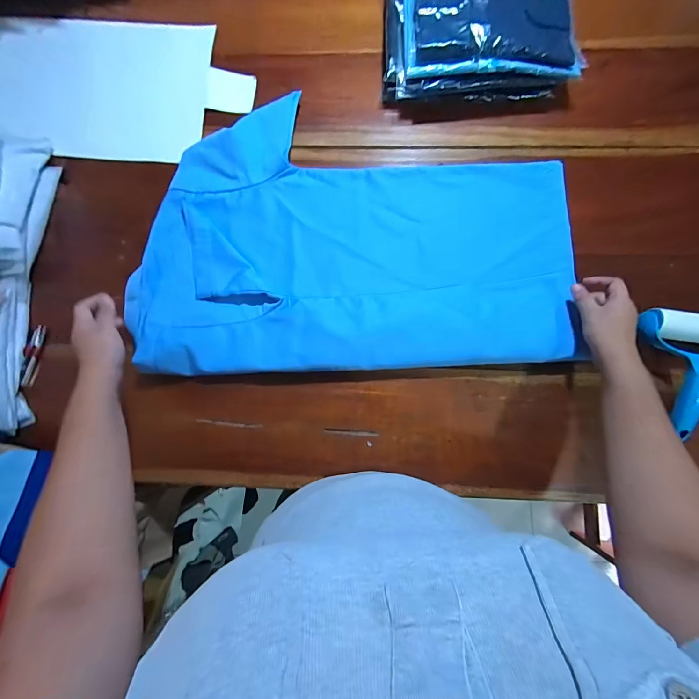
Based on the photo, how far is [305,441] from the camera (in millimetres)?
489

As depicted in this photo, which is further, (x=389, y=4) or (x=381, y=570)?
(x=389, y=4)

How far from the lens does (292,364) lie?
486 mm

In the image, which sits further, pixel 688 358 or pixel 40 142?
pixel 40 142

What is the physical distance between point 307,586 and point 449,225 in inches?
20.47

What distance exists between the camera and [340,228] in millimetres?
529

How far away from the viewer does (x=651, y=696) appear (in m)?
0.132

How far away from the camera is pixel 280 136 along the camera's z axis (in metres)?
0.528

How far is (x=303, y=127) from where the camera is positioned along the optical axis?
0.559m

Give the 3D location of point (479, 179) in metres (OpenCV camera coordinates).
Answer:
(0.219, -0.286, 0.531)

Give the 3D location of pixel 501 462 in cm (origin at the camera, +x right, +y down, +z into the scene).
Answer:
(23.1, 17.0, 47.8)

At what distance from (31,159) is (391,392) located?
716 millimetres

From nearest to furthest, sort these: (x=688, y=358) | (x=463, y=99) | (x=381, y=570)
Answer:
(x=381, y=570) < (x=688, y=358) < (x=463, y=99)

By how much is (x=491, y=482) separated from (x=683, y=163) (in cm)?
65.0

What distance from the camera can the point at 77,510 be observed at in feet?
1.004

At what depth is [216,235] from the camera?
0.536 meters

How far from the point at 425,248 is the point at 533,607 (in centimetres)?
46.6

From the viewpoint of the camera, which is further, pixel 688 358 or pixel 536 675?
pixel 688 358

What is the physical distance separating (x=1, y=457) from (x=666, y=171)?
115.7cm

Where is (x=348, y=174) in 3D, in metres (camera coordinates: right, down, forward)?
(-0.002, -0.302, 0.543)

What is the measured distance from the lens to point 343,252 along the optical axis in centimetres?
52.5

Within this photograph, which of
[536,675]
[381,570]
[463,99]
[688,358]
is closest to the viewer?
[536,675]

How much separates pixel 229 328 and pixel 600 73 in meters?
0.797
